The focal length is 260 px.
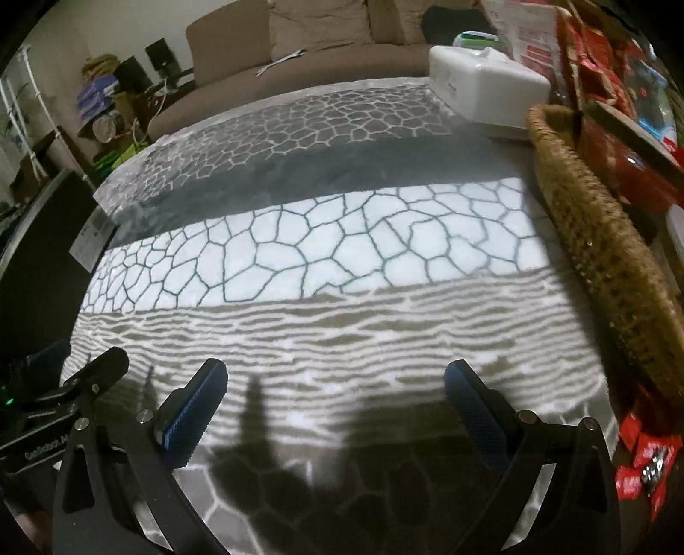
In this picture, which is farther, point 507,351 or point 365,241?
point 365,241

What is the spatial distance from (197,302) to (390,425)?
0.486 feet

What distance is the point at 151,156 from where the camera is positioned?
1.375 ft

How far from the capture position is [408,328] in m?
0.134

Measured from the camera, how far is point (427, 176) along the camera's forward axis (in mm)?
201

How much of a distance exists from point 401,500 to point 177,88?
1.744 metres

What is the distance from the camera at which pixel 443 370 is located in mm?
117

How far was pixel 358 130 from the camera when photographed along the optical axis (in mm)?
273

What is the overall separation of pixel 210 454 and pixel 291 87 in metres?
1.053

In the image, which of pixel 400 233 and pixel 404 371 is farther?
pixel 400 233

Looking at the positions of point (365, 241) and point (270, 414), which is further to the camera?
point (365, 241)

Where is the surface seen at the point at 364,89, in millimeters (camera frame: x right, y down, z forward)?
(51, -346, 375)

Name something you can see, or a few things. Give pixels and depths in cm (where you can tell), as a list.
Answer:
- white tissue box [483, 81]: 17.5 cm
- wicker basket [599, 231]

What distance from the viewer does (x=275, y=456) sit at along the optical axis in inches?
4.22

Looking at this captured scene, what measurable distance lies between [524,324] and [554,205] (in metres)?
0.083

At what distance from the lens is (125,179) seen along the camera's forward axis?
40.1 centimetres

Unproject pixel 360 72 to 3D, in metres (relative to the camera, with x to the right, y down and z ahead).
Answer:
(0.087, -0.753, 0.714)

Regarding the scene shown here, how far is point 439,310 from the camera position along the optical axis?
0.136 meters
